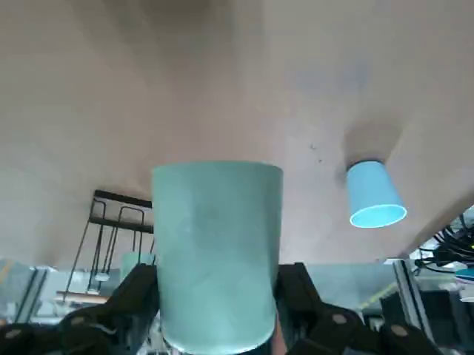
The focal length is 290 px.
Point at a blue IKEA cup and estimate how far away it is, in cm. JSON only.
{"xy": [375, 205], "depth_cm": 38.7}
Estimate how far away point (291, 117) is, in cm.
35.8
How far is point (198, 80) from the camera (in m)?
0.311
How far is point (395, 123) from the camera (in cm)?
36.4
